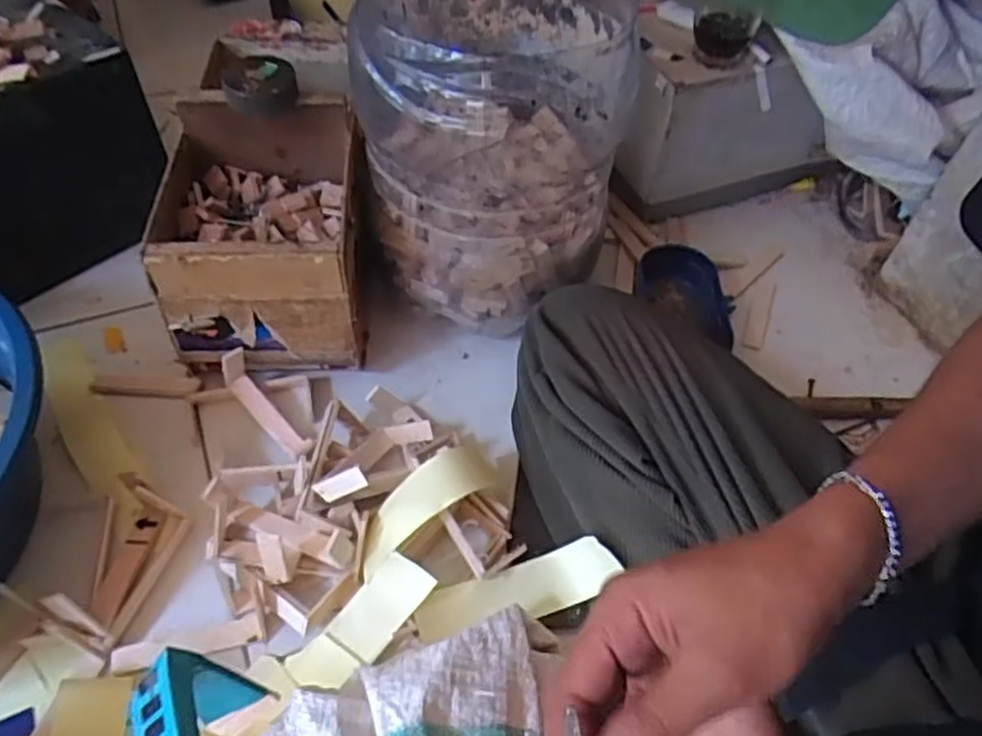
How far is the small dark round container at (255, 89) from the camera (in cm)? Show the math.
Edge pixels: (220, 84), (298, 84)
Physical size ≈ 6.8 cm
Size in the image = 298 - 220 = 78 px
Focal length ≈ 710 px
Depth = focal length × physical size / size in the image = 710 × 6.8 / 78 = 61.9 cm
